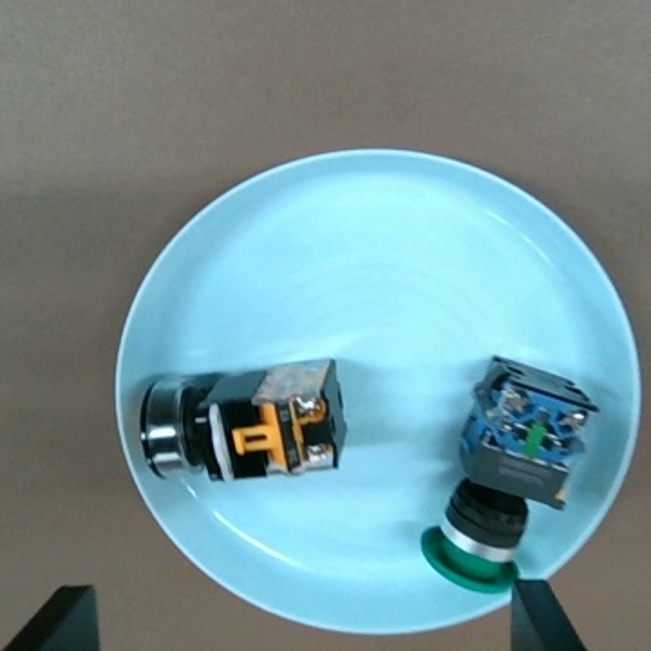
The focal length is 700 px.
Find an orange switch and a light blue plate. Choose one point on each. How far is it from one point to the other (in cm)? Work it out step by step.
Orange switch: pixel (254, 425), depth ≈ 23.5 cm
Light blue plate: pixel (366, 259), depth ≈ 25.1 cm
Offset in the image plane ≈ 6.9 cm
Depth offset = 25.1 - 23.5 = 1.6 cm
Total distance = √(offset in the image plane² + depth offset²) = √(6.9² + 1.6²) = 7.1 cm
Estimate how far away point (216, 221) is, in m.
0.239
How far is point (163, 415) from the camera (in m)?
0.241
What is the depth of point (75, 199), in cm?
25.0
